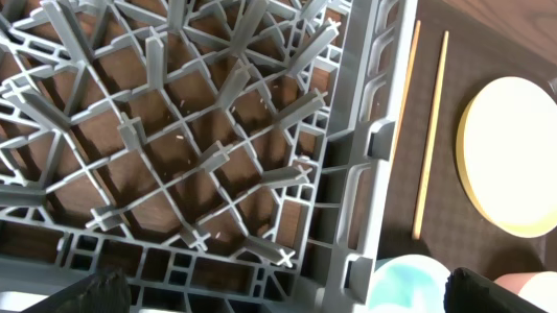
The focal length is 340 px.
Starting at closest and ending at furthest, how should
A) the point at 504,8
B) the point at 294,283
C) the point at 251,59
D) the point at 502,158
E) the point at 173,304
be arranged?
the point at 173,304 < the point at 294,283 < the point at 251,59 < the point at 502,158 < the point at 504,8

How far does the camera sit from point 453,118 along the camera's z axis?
0.38 m

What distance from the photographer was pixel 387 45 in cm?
26.9

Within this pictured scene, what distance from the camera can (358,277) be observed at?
0.724 feet

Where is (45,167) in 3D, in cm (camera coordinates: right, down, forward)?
(-16.1, 0.8, 23.4)

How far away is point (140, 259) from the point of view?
247mm

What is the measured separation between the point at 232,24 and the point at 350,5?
11.9cm

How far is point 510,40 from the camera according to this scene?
16.54 inches

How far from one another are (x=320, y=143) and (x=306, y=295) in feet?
0.43

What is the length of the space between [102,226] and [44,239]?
0.04 metres

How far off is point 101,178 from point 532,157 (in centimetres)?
47.5

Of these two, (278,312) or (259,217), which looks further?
(259,217)

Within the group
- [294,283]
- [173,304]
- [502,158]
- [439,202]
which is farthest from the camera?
[502,158]

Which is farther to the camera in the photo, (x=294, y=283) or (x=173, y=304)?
(x=294, y=283)

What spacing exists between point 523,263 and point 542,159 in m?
0.13

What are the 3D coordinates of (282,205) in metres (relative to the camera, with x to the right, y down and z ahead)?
(0.004, 0.042, 0.295)

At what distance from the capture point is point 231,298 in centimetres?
26.3

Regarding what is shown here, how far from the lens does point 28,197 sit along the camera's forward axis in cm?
21.5

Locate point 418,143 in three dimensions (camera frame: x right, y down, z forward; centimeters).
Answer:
(14.9, -1.4, 36.0)

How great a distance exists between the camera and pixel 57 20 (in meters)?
0.19

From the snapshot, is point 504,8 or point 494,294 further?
point 504,8

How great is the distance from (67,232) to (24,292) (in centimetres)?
5.6

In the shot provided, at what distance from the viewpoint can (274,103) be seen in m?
0.31
